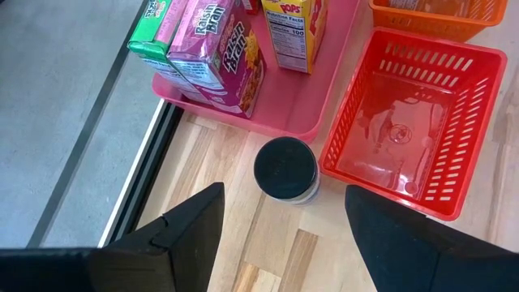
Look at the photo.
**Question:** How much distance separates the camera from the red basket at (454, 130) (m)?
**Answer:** Around 0.246 metres.

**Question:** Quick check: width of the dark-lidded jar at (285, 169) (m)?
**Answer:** Around 0.045 metres.

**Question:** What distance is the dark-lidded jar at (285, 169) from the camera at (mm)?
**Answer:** Around 183 millimetres.

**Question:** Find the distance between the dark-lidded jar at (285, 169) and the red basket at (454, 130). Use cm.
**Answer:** Around 18.0 centimetres.

